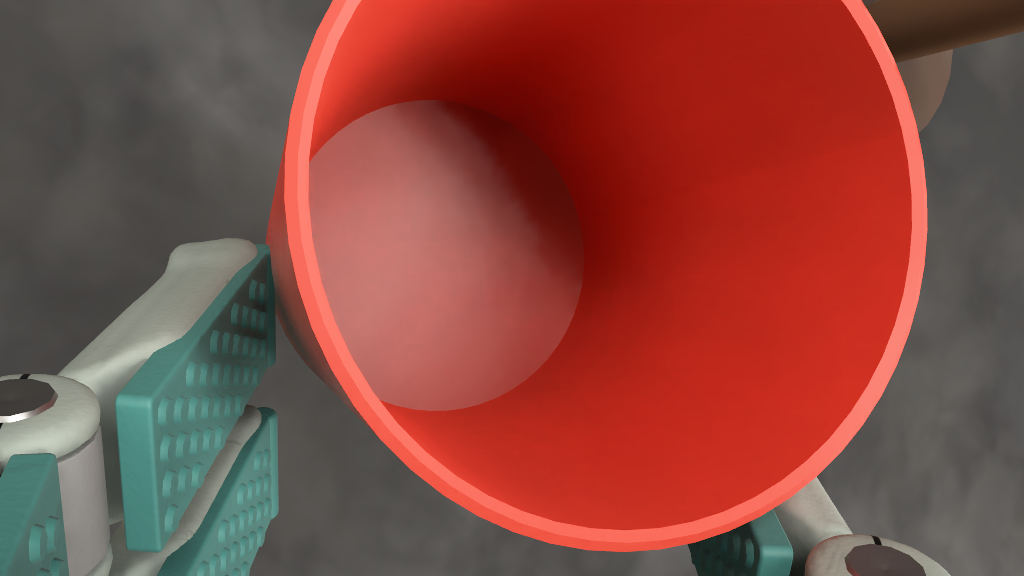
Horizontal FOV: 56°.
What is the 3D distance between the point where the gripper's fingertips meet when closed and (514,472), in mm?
16

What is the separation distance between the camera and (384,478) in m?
0.280

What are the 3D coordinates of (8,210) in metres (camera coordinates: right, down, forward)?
(-0.125, -0.019, 0.241)

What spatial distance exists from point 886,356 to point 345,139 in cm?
9.7

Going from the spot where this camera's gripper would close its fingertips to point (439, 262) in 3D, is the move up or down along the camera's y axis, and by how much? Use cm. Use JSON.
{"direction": "up", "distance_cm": 2.7}

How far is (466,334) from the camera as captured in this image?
0.170m

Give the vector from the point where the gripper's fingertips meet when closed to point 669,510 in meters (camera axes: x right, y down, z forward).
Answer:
(0.022, 0.000, -0.032)

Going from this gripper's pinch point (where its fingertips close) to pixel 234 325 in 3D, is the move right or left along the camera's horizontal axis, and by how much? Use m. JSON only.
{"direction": "left", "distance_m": 0.028}

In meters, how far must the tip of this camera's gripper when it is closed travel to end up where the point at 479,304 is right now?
0.045

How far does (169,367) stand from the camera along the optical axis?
100 millimetres

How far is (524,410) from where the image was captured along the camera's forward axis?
15.7cm

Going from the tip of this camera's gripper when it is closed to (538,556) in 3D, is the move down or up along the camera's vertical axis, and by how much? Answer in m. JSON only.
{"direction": "down", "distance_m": 0.061}

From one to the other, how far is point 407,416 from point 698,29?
0.072m

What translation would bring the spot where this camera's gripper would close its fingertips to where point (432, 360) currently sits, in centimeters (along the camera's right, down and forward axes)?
(-0.8, -1.0, 3.7)

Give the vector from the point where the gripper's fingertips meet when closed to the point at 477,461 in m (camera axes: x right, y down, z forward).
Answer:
(0.002, -0.001, -0.012)

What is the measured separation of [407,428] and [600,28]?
5.9 cm

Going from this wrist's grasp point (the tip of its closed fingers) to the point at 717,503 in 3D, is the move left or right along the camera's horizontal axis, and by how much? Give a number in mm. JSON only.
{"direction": "right", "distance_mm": 27}

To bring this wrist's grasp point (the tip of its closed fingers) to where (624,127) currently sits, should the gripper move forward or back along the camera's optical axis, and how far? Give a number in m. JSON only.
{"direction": "forward", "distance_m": 0.020}

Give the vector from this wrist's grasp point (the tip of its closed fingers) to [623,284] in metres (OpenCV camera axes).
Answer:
(0.025, -0.023, 0.032)

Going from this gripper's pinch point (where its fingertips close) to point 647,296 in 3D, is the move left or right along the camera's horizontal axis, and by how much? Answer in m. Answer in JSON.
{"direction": "right", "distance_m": 0.027}
